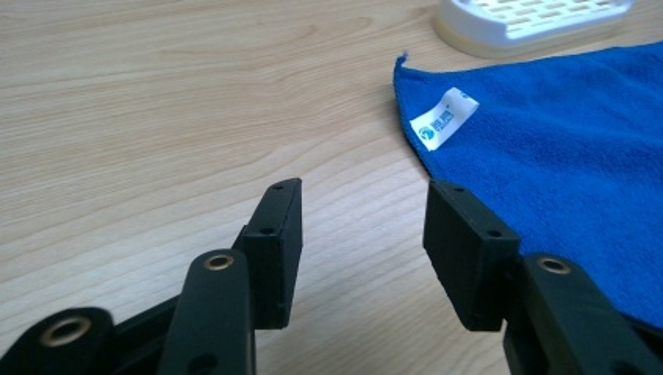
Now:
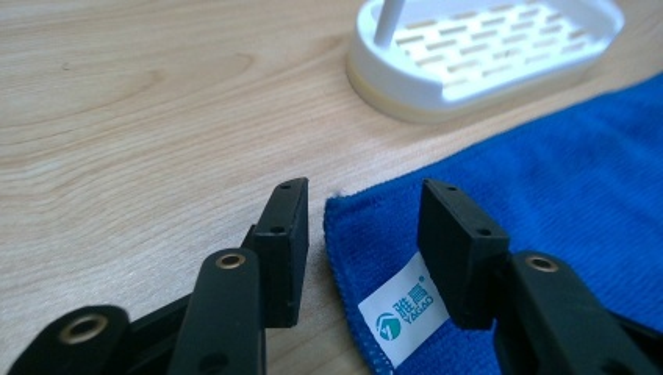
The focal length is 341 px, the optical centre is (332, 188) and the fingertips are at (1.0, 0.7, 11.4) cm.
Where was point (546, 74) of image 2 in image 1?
[582, 26]
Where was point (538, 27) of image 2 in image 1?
out of view
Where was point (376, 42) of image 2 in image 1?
out of view
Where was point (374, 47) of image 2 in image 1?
[456, 2]
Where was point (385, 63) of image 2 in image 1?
[463, 9]
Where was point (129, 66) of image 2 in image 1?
[295, 22]
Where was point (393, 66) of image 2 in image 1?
[469, 12]
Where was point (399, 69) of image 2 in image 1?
[474, 14]
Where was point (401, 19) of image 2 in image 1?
out of view
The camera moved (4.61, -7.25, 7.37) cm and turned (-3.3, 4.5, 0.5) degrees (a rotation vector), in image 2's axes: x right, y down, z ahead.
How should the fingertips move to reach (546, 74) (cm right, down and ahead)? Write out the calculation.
In image 1: (582, 26)
Lens distortion: small
Corrected for the turn = (582, 26) rotated by (3.3, -4.5, -0.5) degrees = (548, 9)
Parallax in y = 9 - 74 = -65 px
Pixels from centre = 9 - 188 = -179 px
Depth = (focal length * move down - pixels from centre * move ahead) / parallax = (341 * (-7.25) - (-179) * 7.37) / (-65) = (-2472.25 - (-1319.23)) / (-65) = -1153.02 / (-65) = 17.7 cm
Right of the camera ≈ 11.3 cm
Down from the camera ≈ -6.0 cm
From the fingertips = (right, down, depth) - fingertips = (11.3, -6.0, 17.7) - (1.0, 0.7, 11.4) = (10.3, -6.7, 6.3) cm
If I closed now, would that point be between the fingertips? no
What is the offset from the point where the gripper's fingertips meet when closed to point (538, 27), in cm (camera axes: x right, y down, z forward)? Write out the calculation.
In image 1: out of view, so can't triangulate
Depth ≈ 20.0 cm
Right of the camera ≈ 12.3 cm
Down from the camera ≈ -9.6 cm
From the fingertips = (right, down, depth) - fingertips = (12.3, -9.6, 20.0) - (1.0, 0.7, 11.4) = (11.3, -10.3, 8.6) cm
If I closed now, would that point be between the fingertips? no
